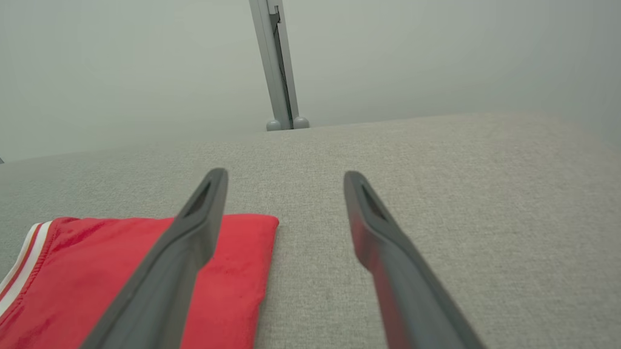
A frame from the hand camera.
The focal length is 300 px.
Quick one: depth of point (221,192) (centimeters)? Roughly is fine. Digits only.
9
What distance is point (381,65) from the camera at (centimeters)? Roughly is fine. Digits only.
64
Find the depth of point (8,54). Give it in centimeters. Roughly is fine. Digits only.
65
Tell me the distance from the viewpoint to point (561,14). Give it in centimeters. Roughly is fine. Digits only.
56
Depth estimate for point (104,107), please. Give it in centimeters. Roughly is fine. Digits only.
73
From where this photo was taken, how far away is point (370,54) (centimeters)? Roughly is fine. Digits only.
62
